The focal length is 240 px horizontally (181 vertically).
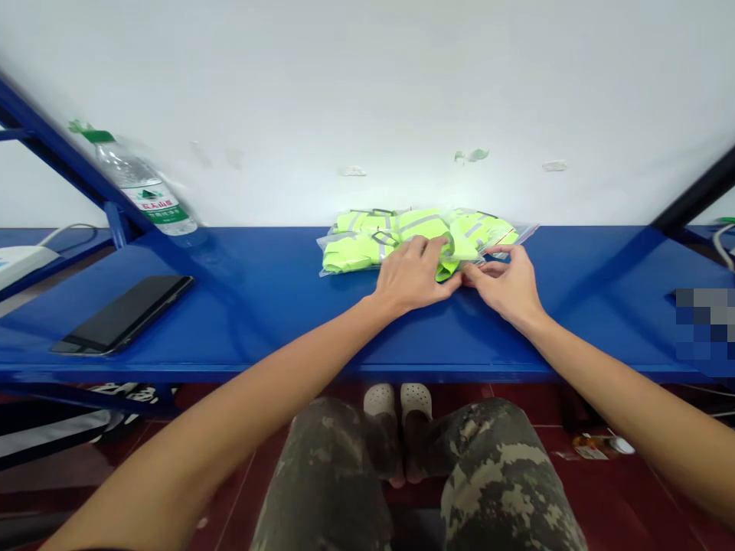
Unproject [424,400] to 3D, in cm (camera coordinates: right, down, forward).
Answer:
(20.5, 58.8, 83.2)

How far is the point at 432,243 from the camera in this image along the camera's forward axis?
289 millimetres

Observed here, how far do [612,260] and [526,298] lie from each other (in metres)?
0.512

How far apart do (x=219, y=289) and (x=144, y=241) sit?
206 millimetres

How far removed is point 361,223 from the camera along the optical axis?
474 mm

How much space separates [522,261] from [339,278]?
0.910 ft

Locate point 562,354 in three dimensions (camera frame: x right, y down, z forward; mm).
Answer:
(189, 102, 213)

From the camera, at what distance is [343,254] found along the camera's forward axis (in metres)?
0.376

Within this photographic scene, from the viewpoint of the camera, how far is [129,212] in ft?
1.803

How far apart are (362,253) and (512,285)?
21.9cm

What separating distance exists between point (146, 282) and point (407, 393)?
0.855 meters

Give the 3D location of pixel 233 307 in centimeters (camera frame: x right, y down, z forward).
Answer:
(-36.0, 11.4, 70.1)

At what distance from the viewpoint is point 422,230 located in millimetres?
366

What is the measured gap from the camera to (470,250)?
31.7cm

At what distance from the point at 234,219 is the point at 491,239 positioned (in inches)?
21.28

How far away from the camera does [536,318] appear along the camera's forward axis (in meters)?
0.233

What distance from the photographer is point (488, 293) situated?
10.38 inches

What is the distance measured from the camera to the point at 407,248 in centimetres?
30.3
